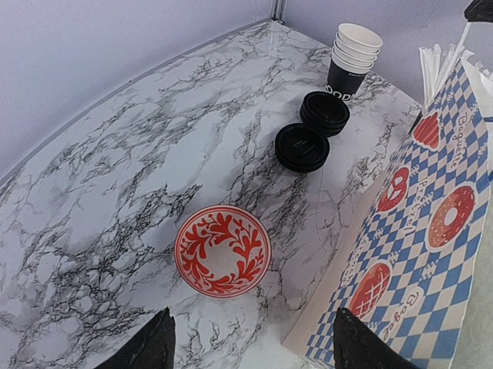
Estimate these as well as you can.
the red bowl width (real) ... 11.4 cm
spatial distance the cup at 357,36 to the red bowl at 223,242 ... 43.4 cm
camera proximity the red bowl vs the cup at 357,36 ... the red bowl
